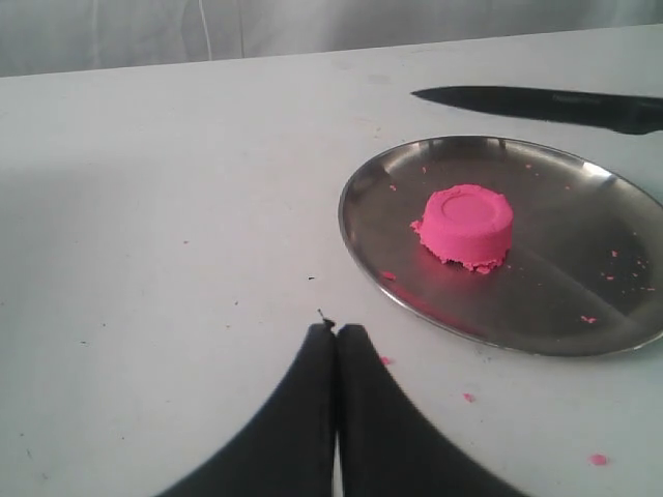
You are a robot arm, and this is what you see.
Prompt: If someone looks at a mirrored copy of this photo, which side, left or right, should they search for the pink dough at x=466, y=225? Return JSON.
Response: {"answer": "left"}

Prompt: Which half, top or bottom, does the pink dough occupy after the frame is given a three-quarter turn anticlockwise? Return JSON.
Response: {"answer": "bottom"}

